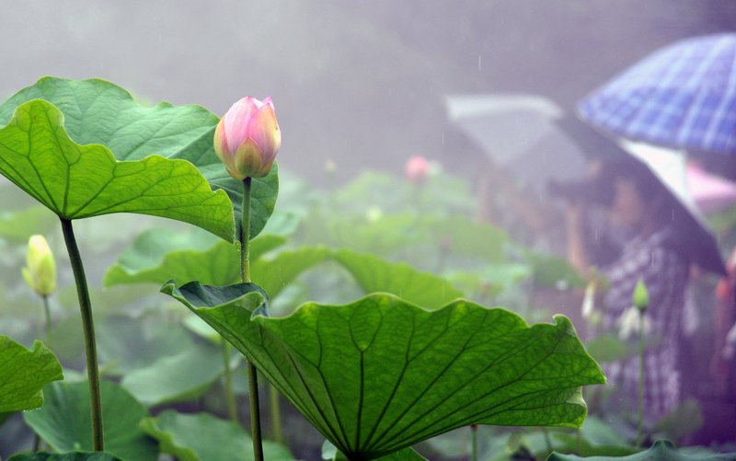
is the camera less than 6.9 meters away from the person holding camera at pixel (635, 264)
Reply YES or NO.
YES
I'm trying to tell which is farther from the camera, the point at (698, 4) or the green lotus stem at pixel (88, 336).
The point at (698, 4)
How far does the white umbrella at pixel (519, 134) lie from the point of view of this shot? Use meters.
4.6 meters
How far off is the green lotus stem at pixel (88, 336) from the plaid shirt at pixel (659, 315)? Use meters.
2.5 meters
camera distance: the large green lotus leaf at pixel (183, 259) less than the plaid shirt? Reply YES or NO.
YES
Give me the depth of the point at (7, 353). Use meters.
1.6 meters
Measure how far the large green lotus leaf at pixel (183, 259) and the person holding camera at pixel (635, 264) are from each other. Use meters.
2.1 meters
